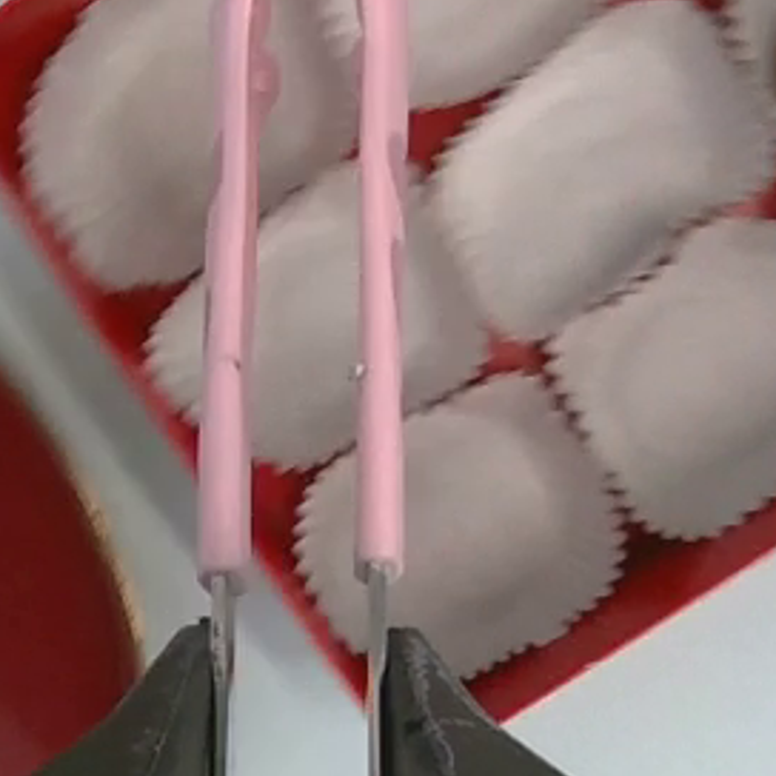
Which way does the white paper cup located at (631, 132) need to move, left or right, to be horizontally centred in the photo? left
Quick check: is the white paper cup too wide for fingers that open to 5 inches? no
